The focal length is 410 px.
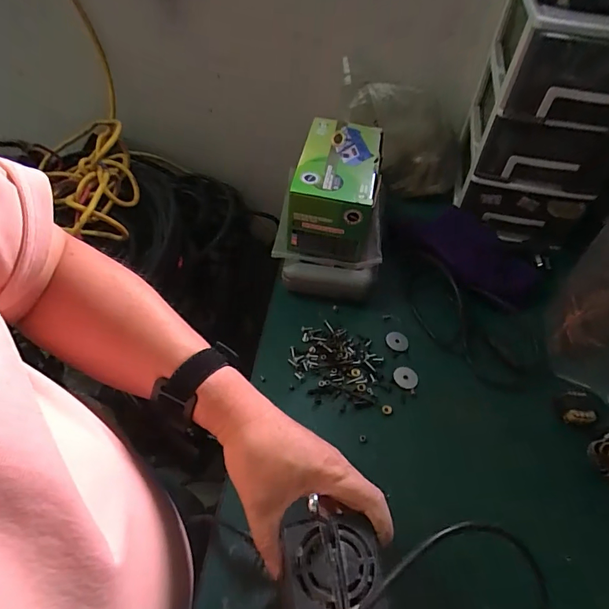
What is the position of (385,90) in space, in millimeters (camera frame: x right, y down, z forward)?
(120, -316, 608)

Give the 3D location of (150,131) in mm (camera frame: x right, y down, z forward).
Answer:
(-441, -495, 1179)

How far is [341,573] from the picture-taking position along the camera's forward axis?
0.826 ft

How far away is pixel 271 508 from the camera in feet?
0.901

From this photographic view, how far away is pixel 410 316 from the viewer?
54.9cm

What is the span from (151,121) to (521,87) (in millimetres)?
975

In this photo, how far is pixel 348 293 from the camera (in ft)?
1.834

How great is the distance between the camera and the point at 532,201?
0.591 metres

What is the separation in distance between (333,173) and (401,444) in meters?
0.328

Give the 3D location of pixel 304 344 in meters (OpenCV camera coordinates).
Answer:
(0.000, 0.051, 0.526)

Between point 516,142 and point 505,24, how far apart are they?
0.750 feet

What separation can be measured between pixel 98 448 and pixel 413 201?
1.941ft

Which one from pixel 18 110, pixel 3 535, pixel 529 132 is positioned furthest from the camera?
pixel 18 110

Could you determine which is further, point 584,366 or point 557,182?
point 557,182

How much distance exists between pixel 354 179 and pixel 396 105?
0.675 feet

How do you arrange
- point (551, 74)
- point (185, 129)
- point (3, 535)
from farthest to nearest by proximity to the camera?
point (185, 129), point (551, 74), point (3, 535)

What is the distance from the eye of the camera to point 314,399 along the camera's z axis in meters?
0.482

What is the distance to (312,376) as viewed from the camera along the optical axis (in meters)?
0.500

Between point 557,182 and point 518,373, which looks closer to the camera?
point 518,373

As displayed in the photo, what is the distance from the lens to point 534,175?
56.3 cm

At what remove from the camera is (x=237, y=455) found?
28.8cm

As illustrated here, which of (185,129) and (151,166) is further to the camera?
(185,129)

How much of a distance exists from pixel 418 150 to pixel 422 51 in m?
0.268
